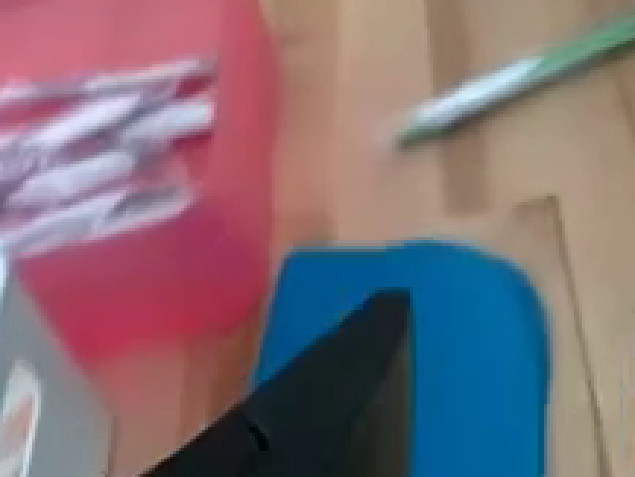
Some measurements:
Question: Find the depth of pixel x=484, y=57. Report lengths in m. Number only.
Answer: 0.406

Question: Find the depth of pixel x=156, y=291. Report lengths in m. Number only.
Answer: 0.341

Question: Find the depth of pixel x=425, y=299. Report lengths in m. Number only.
Answer: 0.332

Question: Find the depth of pixel x=595, y=411. Report lengths in m. Number only.
Answer: 0.287

